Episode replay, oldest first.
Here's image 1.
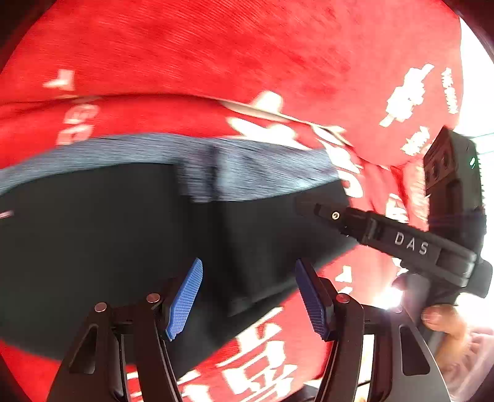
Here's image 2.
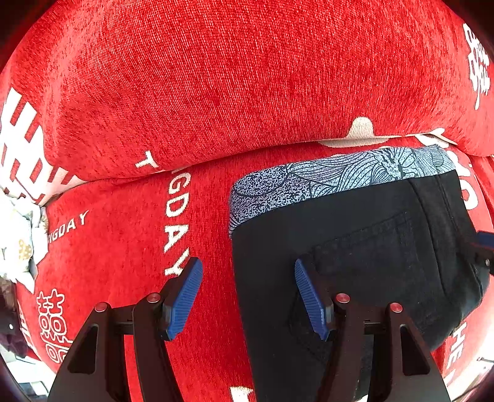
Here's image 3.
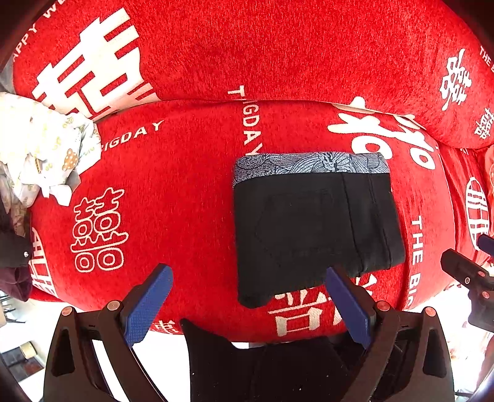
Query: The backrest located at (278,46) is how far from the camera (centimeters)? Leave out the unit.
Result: 22.9
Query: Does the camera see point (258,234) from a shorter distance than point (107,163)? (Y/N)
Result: Y.
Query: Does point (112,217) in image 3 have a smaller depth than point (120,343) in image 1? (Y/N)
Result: N.
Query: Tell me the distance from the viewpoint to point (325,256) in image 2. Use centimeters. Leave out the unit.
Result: 11.8
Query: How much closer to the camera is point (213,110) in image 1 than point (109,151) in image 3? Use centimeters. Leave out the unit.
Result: 11.2
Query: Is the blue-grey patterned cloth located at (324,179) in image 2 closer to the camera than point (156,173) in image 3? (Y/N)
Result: Y.
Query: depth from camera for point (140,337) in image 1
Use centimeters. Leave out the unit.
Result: 4.9
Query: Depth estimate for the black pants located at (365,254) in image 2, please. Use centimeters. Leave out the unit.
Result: 11.3
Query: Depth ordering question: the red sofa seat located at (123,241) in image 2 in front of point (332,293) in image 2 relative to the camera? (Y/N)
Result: N.
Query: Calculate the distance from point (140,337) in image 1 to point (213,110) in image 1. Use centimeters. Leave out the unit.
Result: 27.1
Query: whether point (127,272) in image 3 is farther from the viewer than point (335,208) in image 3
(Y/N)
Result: Y.
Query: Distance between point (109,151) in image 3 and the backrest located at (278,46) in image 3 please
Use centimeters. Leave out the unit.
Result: 42.5
